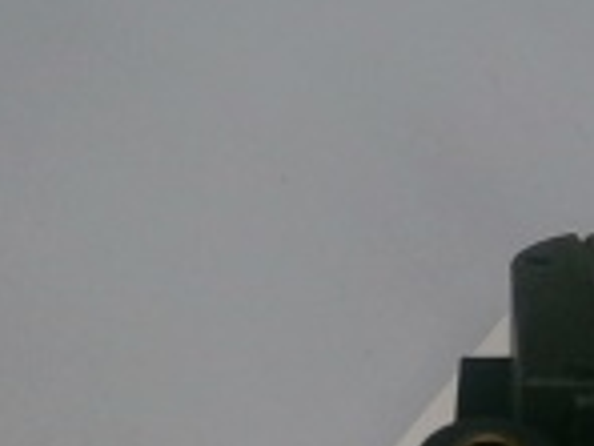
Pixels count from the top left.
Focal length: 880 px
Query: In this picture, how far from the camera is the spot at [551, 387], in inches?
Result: 2.8 in
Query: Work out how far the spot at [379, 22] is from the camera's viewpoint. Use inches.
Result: 12.3 in
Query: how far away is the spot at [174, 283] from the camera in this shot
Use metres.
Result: 0.263 m
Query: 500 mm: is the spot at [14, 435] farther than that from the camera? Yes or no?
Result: no
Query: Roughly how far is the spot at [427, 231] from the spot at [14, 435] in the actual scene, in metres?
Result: 0.124 m
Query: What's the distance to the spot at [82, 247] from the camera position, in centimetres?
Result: 27.5 cm
